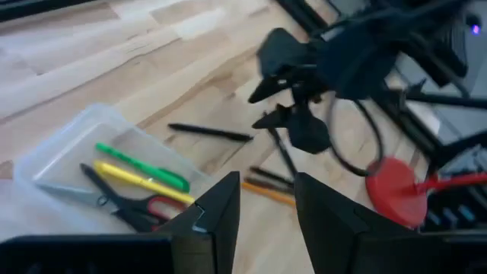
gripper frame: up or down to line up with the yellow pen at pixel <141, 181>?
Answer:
down
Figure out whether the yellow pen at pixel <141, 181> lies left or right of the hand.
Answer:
left
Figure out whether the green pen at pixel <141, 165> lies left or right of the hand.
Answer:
left
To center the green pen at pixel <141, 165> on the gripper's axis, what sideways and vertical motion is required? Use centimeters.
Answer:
15.5 cm to the left, then 9.4 cm down
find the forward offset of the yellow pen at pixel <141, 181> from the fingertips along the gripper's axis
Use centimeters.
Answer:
19.3 cm
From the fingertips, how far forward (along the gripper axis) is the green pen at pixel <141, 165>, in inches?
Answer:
8.2 in
